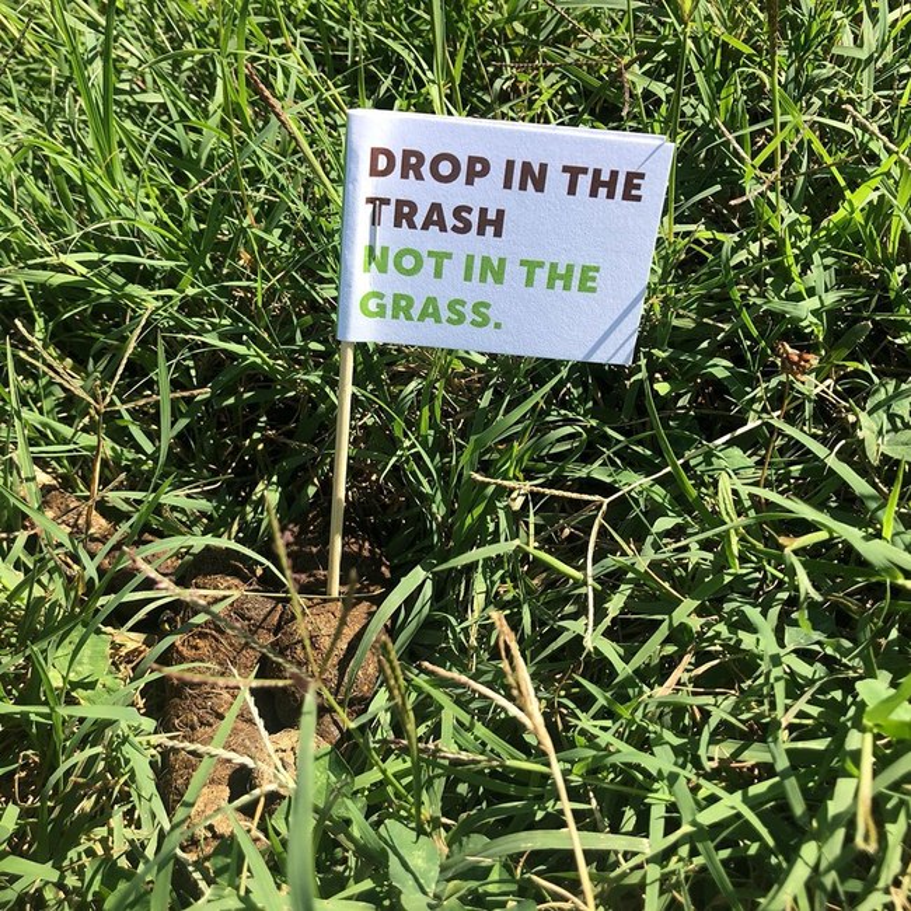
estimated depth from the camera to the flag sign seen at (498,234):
28.2 centimeters
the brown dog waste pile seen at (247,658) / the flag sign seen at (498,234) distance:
11.1 centimeters
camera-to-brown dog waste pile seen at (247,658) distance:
31.2 centimeters
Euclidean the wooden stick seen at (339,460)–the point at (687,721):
9.3 centimeters
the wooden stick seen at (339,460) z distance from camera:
30.1 centimeters
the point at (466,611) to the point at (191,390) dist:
8.9 centimeters
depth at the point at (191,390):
34.0 centimeters
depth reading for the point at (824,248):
33.0 centimeters
